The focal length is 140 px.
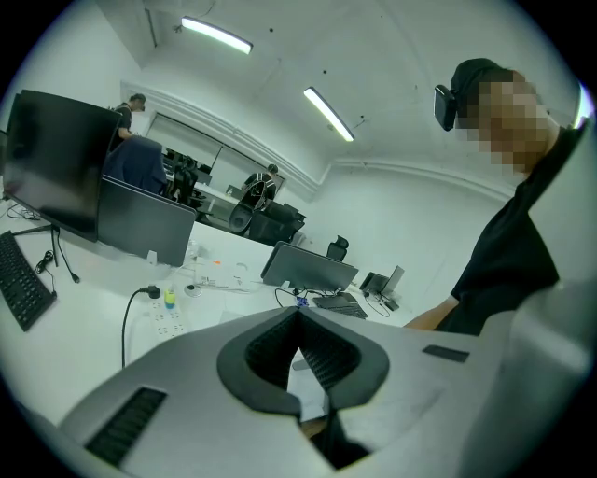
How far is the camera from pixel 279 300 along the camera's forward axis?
67.3 cm

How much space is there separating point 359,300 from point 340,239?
1.331 m

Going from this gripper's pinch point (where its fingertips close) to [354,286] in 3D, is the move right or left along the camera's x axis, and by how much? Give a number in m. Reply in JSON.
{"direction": "right", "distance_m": 0.645}

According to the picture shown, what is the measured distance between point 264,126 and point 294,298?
3.579m

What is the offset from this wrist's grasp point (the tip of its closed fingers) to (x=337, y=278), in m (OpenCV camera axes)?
(0.288, 0.247, 0.928)

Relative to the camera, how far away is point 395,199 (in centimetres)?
236.1

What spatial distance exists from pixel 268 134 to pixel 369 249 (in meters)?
3.355

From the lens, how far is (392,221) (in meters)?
2.315

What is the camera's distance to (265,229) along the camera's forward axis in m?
1.472

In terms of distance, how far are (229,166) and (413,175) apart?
4.085m

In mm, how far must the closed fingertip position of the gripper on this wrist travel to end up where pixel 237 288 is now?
571

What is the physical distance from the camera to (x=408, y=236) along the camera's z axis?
2044mm

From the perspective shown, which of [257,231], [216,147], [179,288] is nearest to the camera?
[179,288]

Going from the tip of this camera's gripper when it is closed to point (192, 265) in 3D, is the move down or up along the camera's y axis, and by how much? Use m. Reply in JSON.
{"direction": "down", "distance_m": 0.063}

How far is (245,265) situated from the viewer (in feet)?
2.673

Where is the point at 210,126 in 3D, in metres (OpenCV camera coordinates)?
(-1.880, -2.418, 2.243)

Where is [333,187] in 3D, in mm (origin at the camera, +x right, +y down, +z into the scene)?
(959, -1435, 3675)

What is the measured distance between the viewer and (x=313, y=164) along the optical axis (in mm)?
3650

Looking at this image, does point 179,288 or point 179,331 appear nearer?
point 179,331

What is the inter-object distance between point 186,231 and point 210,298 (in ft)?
0.865

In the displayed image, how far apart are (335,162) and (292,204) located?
169.3 centimetres

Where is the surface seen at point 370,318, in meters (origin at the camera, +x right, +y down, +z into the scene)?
(0.563, 0.619, 0.945)

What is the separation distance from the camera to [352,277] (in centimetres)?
115.1

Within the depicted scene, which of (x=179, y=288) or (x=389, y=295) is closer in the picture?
(x=179, y=288)

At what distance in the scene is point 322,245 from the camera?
3.405 metres

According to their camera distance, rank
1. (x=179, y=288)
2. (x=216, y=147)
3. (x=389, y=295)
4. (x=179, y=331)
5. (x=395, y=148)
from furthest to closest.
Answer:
(x=216, y=147)
(x=395, y=148)
(x=389, y=295)
(x=179, y=288)
(x=179, y=331)
